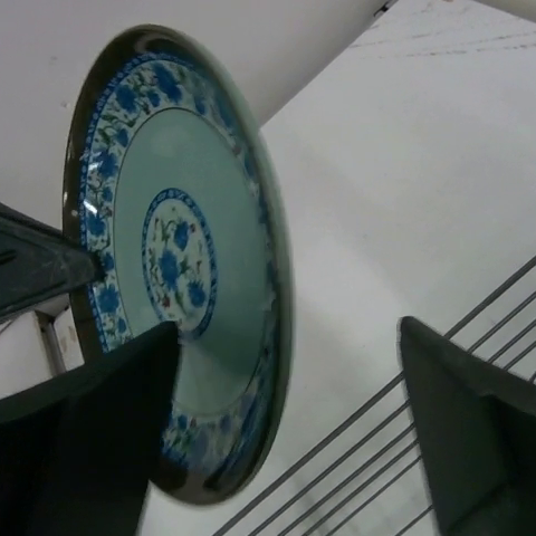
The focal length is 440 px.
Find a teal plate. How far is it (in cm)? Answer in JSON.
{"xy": [172, 198], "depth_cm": 15.1}
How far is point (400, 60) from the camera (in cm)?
53.4
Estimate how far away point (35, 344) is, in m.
0.611
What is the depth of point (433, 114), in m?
0.481
